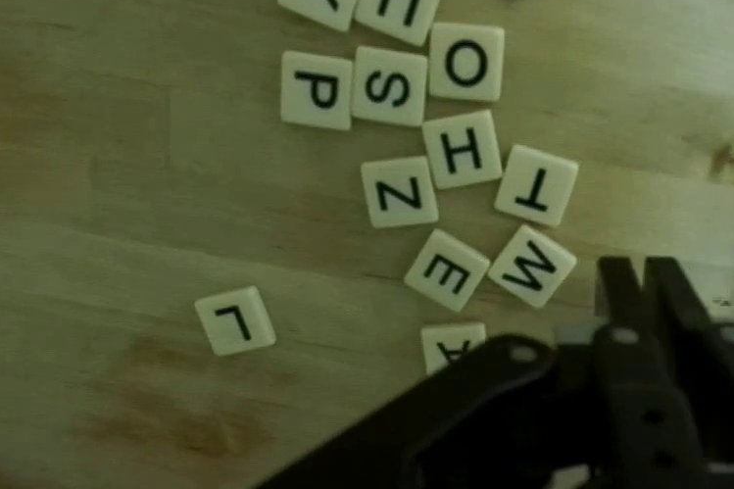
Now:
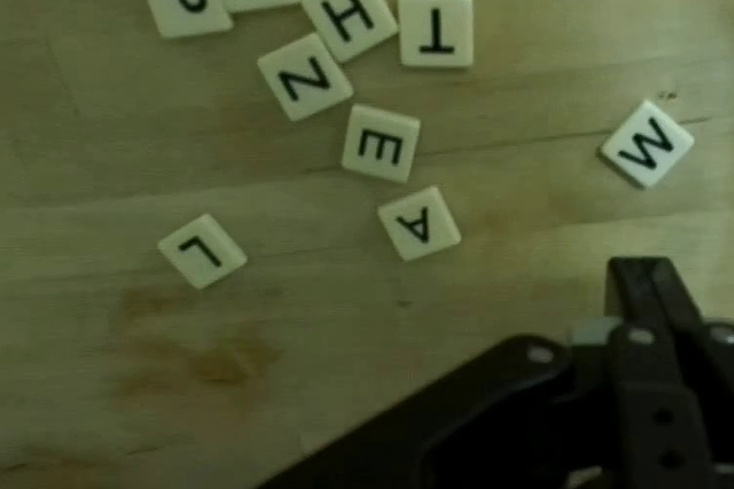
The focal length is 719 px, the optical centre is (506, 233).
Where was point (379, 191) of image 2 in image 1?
[429, 312]
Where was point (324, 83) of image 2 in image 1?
[416, 203]
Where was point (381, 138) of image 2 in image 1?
[450, 266]
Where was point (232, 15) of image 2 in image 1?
[354, 119]
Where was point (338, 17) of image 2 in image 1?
[451, 150]
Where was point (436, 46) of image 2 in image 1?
[531, 201]
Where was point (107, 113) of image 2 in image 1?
[196, 167]
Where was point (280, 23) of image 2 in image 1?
[396, 139]
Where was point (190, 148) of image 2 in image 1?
[263, 222]
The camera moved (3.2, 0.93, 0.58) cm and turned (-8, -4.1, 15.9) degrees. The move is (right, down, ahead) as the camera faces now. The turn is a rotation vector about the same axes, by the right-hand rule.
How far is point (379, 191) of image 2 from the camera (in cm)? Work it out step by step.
Match in image 1: (429, 312)
Lens distortion: small
Without the rotation = (429, 312) rotated by (8, 4.1, -15.9) degrees = (491, 223)
Parallax in x = 491 - 379 = 112 px
Pixels from centre = 491 - 506 = -15 px
Depth = (focal length * move right - pixels from centre * move ahead) / parallax = (719 * 3.2 - (-15) * 0.58) / 112 = (2300.8 - (-8.7)) / 112 = 2309.5 / 112 = 20.6 cm
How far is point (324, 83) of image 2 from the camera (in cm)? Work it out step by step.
Match in image 1: (416, 203)
Lens distortion: small
Without the rotation = (416, 203) rotated by (8, 4.1, -15.9) degrees = (448, 122)
Parallax in x = 448 - 324 = 124 px
Pixels from centre = 448 - 506 = -58 px
Depth = (focal length * move right - pixels from centre * move ahead) / parallax = (719 * 3.2 - (-58) * 0.58) / 124 = (2300.8 - (-33.64)) / 124 = 2334.44 / 124 = 18.8 cm
